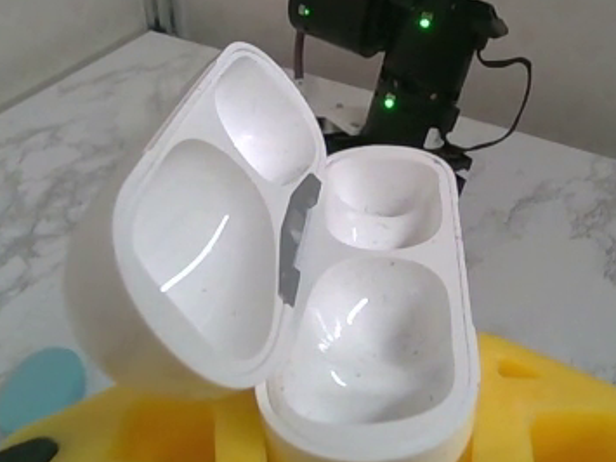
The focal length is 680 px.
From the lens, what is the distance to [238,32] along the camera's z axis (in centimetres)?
90.1

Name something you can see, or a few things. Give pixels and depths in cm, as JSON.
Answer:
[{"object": "white charging case", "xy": [370, 356], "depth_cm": 7.2}]

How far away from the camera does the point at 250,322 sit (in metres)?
0.071

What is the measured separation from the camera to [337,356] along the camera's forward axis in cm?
7.2

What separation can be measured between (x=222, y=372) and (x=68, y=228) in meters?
0.547

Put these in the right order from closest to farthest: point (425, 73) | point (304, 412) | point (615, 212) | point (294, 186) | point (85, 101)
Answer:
point (304, 412) → point (294, 186) → point (425, 73) → point (615, 212) → point (85, 101)

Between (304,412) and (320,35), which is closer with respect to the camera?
(304,412)

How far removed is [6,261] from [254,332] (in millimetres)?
528

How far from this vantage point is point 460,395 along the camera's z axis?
0.211 feet

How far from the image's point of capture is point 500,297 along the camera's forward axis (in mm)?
519

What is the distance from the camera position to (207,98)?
85mm

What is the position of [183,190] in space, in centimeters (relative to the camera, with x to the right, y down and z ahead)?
(-1.3, -0.4, 7.5)

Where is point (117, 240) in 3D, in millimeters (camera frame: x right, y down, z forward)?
(-17, 1, 63)

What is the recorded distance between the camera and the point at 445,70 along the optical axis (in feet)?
1.406

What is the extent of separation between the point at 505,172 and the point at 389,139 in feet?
0.764

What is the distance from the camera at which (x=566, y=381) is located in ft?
0.253

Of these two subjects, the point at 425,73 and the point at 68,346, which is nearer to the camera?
the point at 425,73
